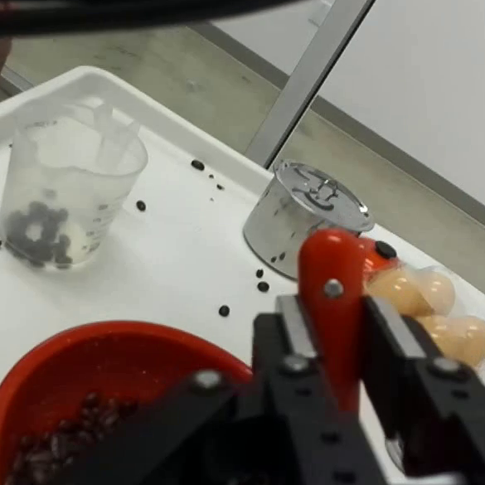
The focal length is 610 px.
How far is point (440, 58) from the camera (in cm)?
273.2
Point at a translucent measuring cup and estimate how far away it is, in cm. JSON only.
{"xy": [74, 192], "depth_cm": 34.9}
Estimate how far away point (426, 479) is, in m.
0.118
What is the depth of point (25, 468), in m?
0.268
